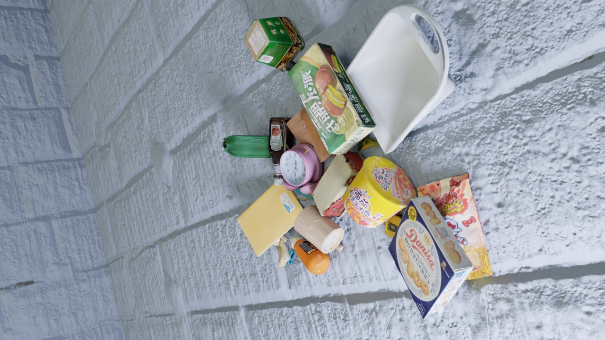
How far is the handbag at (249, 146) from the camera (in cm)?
129.3
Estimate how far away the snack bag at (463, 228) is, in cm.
88.3
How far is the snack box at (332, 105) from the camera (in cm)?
100.3
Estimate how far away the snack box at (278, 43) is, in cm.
117.9
